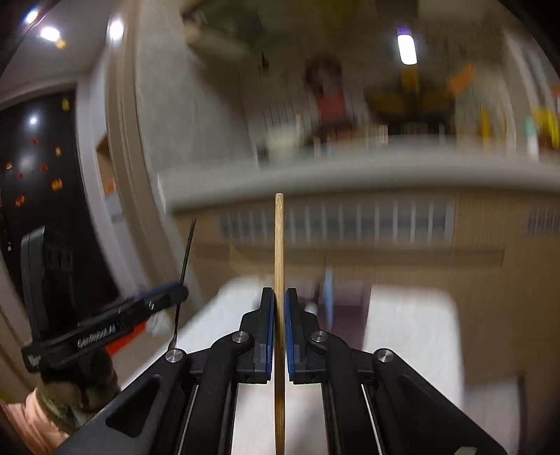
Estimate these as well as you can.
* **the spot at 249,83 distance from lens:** 0.922 meters.
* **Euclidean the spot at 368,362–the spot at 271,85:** 1.153 meters.
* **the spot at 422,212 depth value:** 0.343 meters.
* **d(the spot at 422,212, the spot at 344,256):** 0.196 meters.
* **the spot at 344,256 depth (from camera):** 0.458 meters.
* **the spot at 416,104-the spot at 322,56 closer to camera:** The spot at 416,104.
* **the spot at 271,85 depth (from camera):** 0.886 meters.
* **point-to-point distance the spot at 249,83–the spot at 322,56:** 0.415 meters.
